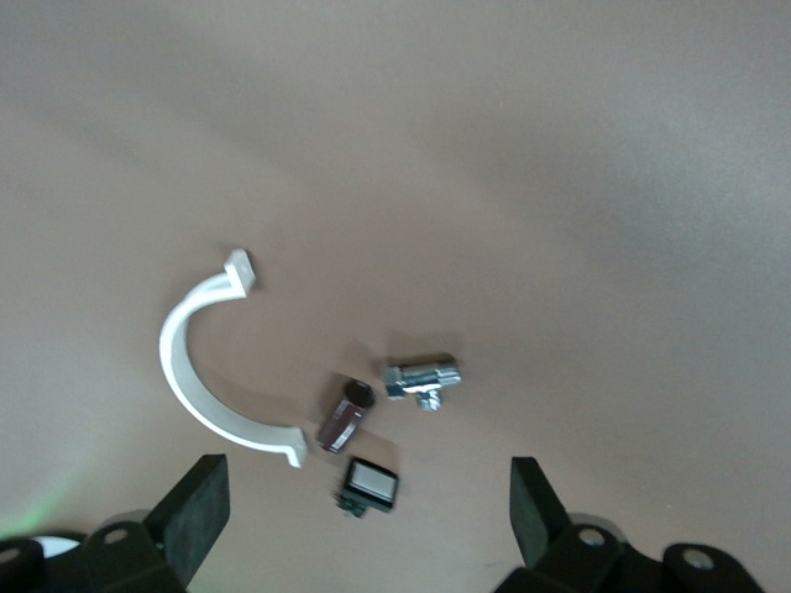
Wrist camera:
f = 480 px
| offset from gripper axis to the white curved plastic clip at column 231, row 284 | left by 10.9 centimetres; up by 5.9 centimetres |
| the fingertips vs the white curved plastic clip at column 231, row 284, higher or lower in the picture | lower |
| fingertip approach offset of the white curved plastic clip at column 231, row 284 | 18.1 centimetres |
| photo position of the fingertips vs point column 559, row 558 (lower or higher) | higher |
